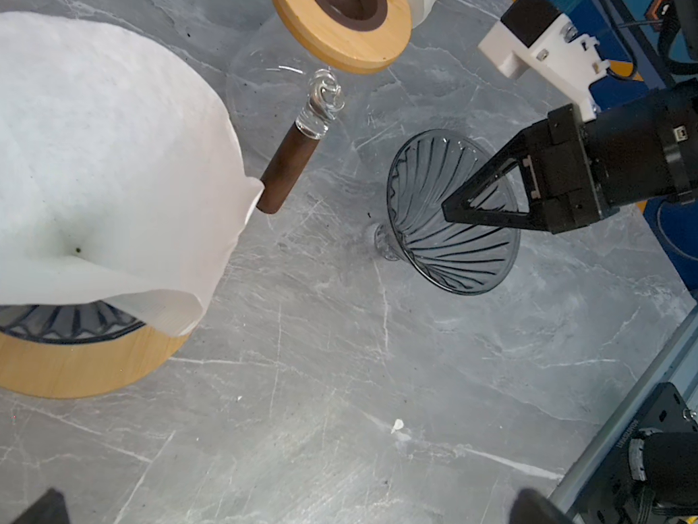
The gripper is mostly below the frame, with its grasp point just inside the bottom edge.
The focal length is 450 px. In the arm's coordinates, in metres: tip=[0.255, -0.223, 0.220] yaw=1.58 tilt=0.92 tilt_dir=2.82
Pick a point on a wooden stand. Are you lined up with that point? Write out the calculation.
Wooden stand: pixel (50, 371)
Spot straight below the gripper: (151, 479)
Offset right in the picture ≈ -0.056 m
Offset up in the picture ≈ 0.041 m
Picture right, in the arm's axes = (cos(yaw), sin(yaw)) = (cos(1.58), sin(1.58)) = (-0.009, 1.000)
Picture up, in the arm's axes = (-sin(yaw), cos(yaw)) = (-1.000, -0.009)
Move = offset right × picture right + offset up × picture up = -0.056 × (-0.009, 1.000) + 0.041 × (-1.000, -0.009) = (-0.040, -0.056) m
New position = tip + move = (0.255, -0.223) + (-0.040, -0.056) = (0.215, -0.279) m
Distance to move = √((-0.040)² + (-0.056)²) = 0.069 m
Lined up (within 0.02 m)? 0.069 ≥ 0.02, so no
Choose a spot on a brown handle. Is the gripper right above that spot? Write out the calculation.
Brown handle: pixel (297, 146)
Spot straight below the gripper: (151, 479)
Offset right in the picture ≈ 0.060 m
Offset up in the picture ≈ 0.180 m
Picture right, in the arm's axes = (cos(yaw), sin(yaw)) = (cos(1.58), sin(1.58)) = (-0.009, 1.000)
Picture up, in the arm's axes = (-sin(yaw), cos(yaw)) = (-1.000, -0.009)
Move = offset right × picture right + offset up × picture up = 0.060 × (-0.009, 1.000) + 0.180 × (-1.000, -0.009) = (-0.181, 0.058) m
New position = tip + move = (0.255, -0.223) + (-0.181, 0.058) = (0.074, -0.165) m
Distance to move = √((-0.181)² + 0.058²) = 0.190 m
Lined up (within 0.02 m)? 0.190 ≥ 0.02, so no
